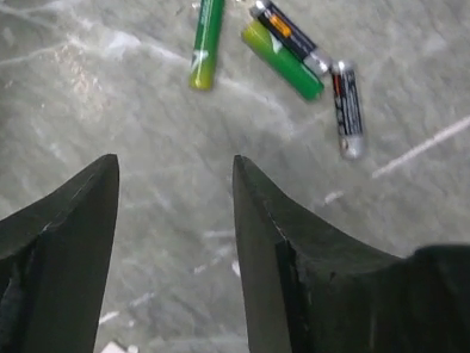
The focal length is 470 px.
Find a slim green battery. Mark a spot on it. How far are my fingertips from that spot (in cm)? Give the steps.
Where the fingertips would meet: at (173, 167), depth ~ 14.9 cm
Slim green battery: at (257, 37), depth ~ 20.6 cm
Ahead = object depth - fingertip depth = 20.6 - 14.9 = 5.7 cm
Right of the fingertips ~ 3.4 cm
Down from the fingertips ~ -5.0 cm
Total distance = sqrt(ahead**2 + right**2 + down**2) = sqrt(5.7**2 + 3.4**2 + (-5.0)**2) = 8.3 cm
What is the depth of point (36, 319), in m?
0.07
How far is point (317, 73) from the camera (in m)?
0.20
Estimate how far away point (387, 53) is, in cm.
20.8
